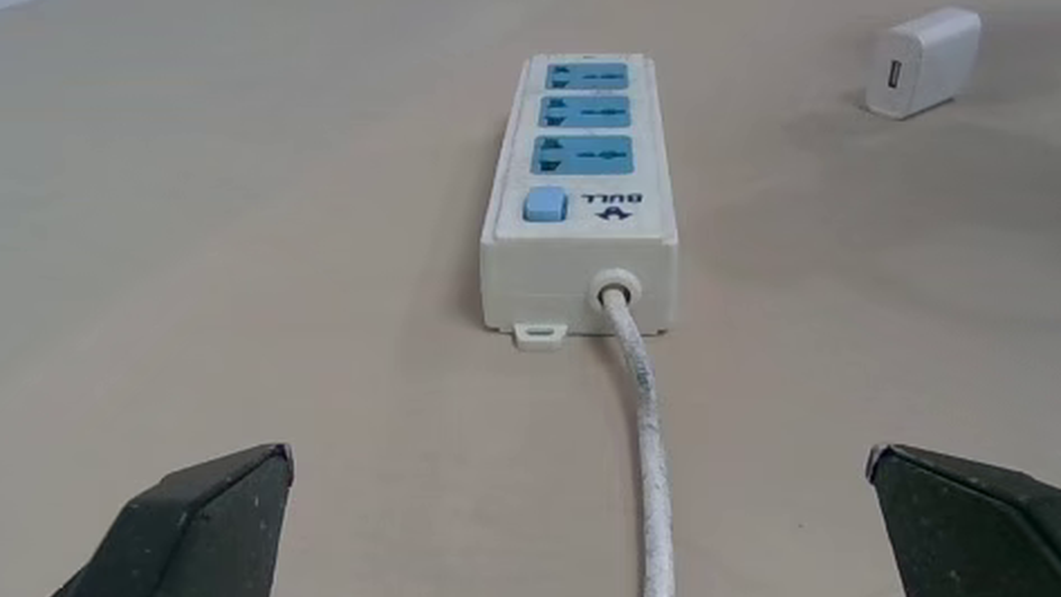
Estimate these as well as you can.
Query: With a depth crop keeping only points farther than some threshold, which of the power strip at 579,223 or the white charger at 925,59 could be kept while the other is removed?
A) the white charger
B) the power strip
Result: A) the white charger
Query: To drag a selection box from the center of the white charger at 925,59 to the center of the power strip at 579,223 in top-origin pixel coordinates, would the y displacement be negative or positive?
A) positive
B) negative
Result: A) positive
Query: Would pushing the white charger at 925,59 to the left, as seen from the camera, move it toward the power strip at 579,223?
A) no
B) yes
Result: B) yes
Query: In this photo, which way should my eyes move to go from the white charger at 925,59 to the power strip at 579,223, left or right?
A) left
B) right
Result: A) left
